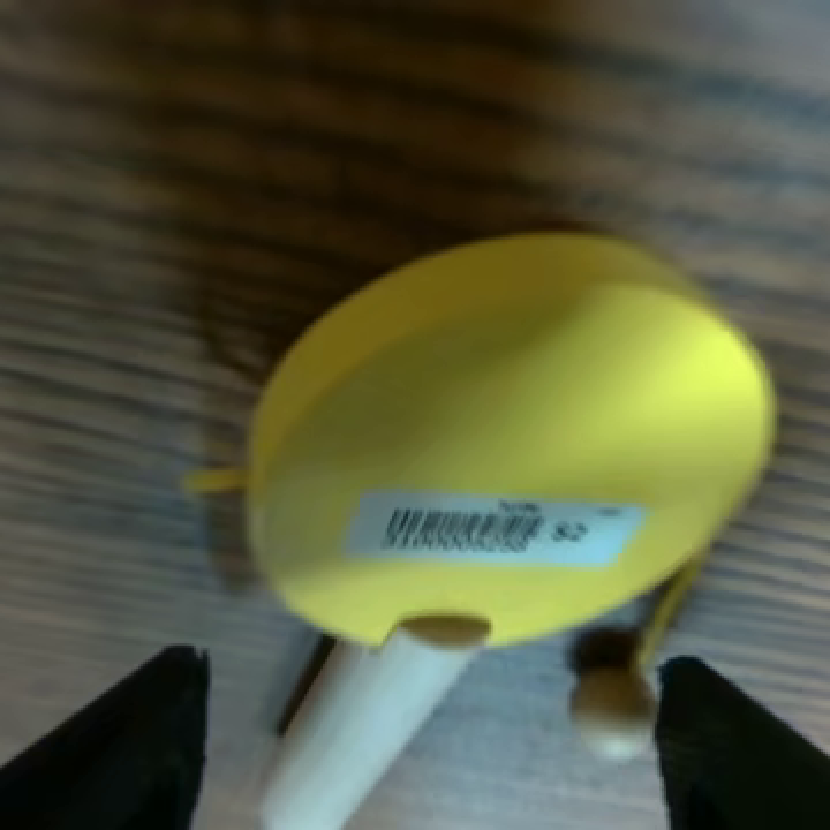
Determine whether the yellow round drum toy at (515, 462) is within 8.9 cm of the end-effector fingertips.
yes
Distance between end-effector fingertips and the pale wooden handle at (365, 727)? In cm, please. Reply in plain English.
The pale wooden handle at (365, 727) sits 1.0 cm from the gripper's fingertips.
